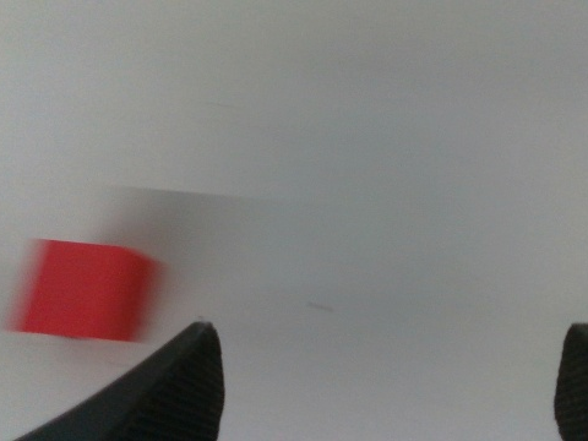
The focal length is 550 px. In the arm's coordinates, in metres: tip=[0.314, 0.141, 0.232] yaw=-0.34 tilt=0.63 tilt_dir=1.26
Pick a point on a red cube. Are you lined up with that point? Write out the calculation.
Red cube: at (83, 299)
Spot straight below the gripper: (374, 375)
Error right in the picture ~ -0.150 m
Error up in the picture ~ 0.035 m
Picture right, in the arm's axes = (cos(yaw), sin(yaw)) = (cos(-0.34), sin(-0.34)) = (0.943, -0.333)
Picture up, in the arm's axes = (-sin(yaw), cos(yaw)) = (0.333, 0.943)
Move = error right * picture right + error up * picture up = -0.150 * (0.943, -0.333) + 0.035 * (0.333, 0.943) = (-0.130, 0.083) m
Goal = tip + move = (0.314, 0.141) + (-0.130, 0.083) = (0.184, 0.224) m
Length of the move = sqrt((-0.130)**2 + 0.083**2) = 0.154 m
Lined up (within 0.02 m)? 0.154 >= 0.02, so no
